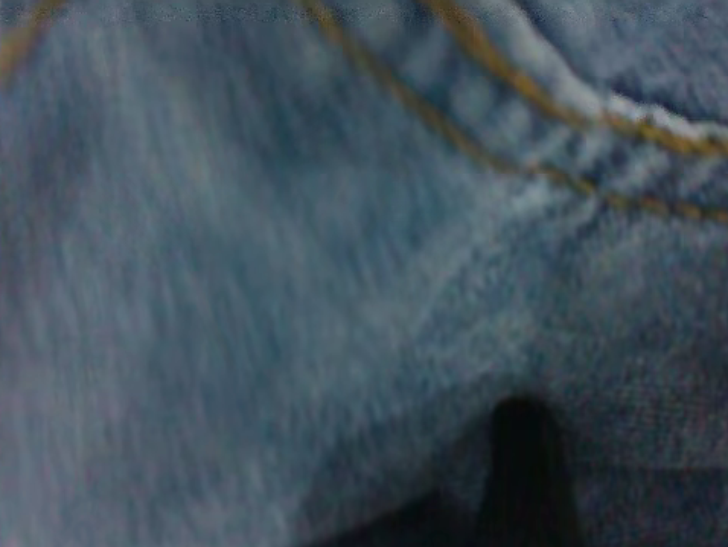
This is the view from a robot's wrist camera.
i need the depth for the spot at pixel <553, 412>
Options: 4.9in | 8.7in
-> 4.9in
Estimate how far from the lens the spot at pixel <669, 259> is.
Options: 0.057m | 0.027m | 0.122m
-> 0.122m
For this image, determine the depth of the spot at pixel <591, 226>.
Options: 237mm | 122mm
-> 122mm
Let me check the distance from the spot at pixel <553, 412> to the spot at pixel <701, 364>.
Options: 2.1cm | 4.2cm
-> 2.1cm
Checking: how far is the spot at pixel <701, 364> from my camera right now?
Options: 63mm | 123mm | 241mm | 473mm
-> 123mm
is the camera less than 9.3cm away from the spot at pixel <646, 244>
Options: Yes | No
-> No
